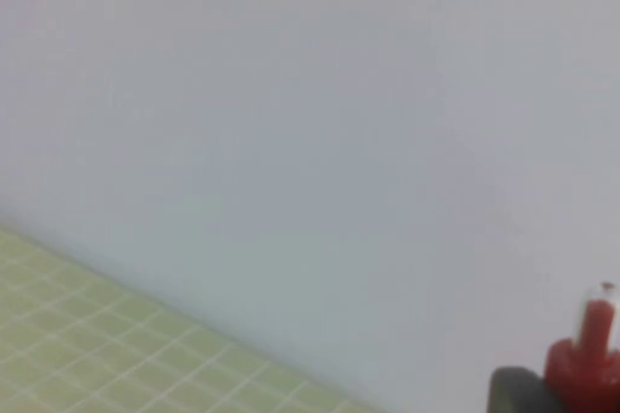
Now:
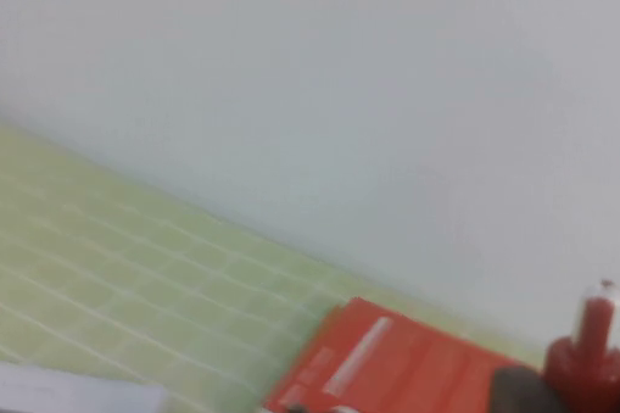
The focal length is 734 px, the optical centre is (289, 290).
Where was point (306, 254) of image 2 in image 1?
[315, 381]
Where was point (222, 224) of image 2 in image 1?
[231, 345]
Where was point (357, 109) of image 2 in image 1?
[379, 249]
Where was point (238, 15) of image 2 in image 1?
[267, 153]
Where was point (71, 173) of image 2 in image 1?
[82, 284]
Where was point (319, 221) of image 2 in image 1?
[332, 351]
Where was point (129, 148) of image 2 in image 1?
[144, 263]
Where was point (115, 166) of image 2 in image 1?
[127, 279]
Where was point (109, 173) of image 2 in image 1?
[120, 285]
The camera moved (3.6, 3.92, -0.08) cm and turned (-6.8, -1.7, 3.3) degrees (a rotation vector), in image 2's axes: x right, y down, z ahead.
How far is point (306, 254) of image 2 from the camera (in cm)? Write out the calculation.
In image 1: (315, 381)
Lens distortion: small
Corrected for the turn = (315, 381) rotated by (6.8, 1.7, -3.3) degrees = (339, 291)
Disparity in y = 291 - 254 = 37 px
Pixels from centre = 291 - 290 = 1 px
Depth = (focal length * move down - pixels from centre * move ahead) / disparity = (734 * 3.92 - 1 * (-0.08)) / 37 = (2877.28 - (-0.08)) / 37 = 2877.36 / 37 = 77.8 cm
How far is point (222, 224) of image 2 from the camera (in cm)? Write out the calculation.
In image 1: (231, 345)
Lens distortion: small
Corrected for the turn = (231, 345) rotated by (6.8, 1.7, -3.3) degrees = (254, 260)
Disparity in y = 260 - 224 = 36 px
Pixels from centre = 260 - 290 = -30 px
Depth = (focal length * move down - pixels from centre * move ahead) / disparity = (734 * 3.92 - (-30) * (-0.08)) / 36 = (2877.28 - 2.4) / 36 = 2874.88 / 36 = 79.9 cm
